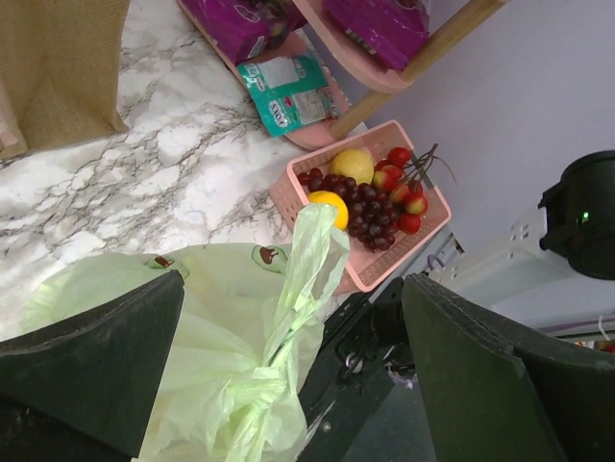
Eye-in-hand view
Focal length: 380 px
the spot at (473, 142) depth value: 0.679 m
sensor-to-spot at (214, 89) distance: 0.587 m
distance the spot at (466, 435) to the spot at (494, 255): 0.329 m
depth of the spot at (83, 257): 0.411 m
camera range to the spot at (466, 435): 0.091 m
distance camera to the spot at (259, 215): 0.560 m
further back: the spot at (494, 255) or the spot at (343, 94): the spot at (343, 94)
